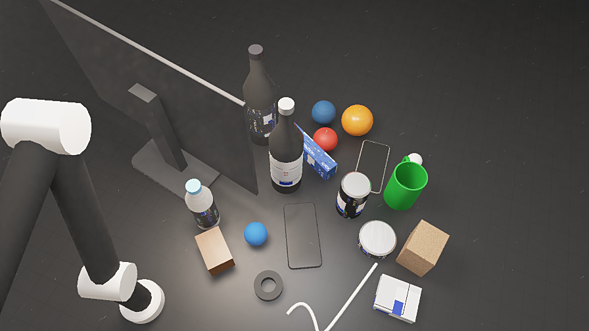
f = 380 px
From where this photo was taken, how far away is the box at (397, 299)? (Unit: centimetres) 79.7 cm
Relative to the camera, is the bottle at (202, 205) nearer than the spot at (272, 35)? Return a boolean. True
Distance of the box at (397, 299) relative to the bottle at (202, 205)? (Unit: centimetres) 45.4 cm
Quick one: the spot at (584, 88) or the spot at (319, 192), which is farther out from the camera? The spot at (584, 88)
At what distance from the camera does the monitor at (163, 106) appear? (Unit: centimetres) 77.4 cm
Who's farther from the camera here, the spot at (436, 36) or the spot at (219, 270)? The spot at (436, 36)
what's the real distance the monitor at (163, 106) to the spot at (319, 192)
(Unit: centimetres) 41.9 cm
